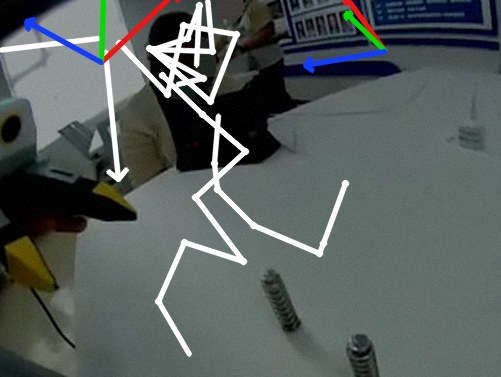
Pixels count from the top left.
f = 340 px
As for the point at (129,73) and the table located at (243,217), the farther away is the point at (129,73).
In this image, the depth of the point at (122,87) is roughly 412.1 centimetres.
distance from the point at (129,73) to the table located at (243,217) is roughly 434.0 centimetres
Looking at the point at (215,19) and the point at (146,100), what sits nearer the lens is the point at (146,100).
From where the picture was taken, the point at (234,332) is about 26.7 centimetres away.
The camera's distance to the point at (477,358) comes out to 16.2 centimetres.
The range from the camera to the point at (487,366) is 15.3 centimetres.
